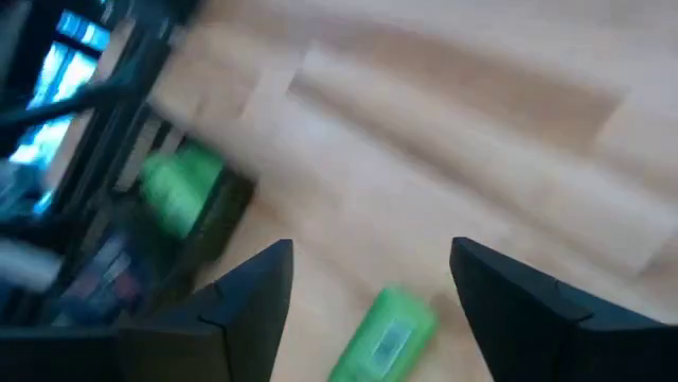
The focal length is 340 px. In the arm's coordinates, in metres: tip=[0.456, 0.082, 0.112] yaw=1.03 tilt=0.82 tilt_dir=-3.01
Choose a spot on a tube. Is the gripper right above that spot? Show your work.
Tube: at (387, 334)
Spot straight below the gripper: (474, 262)
Offset right in the image ≈ -0.044 m
Offset up in the image ≈ -0.041 m
Image right, in the arm's axes = (cos(yaw), sin(yaw)) = (cos(1.03), sin(1.03)) = (0.515, 0.857)
Image up, in the arm's axes = (-sin(yaw), cos(yaw)) = (-0.857, 0.515)
Move = offset right * image right + offset up * image up = -0.044 * (0.515, 0.857) + (-0.041) * (-0.857, 0.515) = (0.012, -0.059) m
New position = tip + move = (0.456, 0.082) + (0.012, -0.059) = (0.468, 0.023) m
Distance to move = sqrt(0.012^2 + (-0.059)^2) = 0.060 m
Lined up (within 0.02 m)? 0.060 >= 0.02, so no
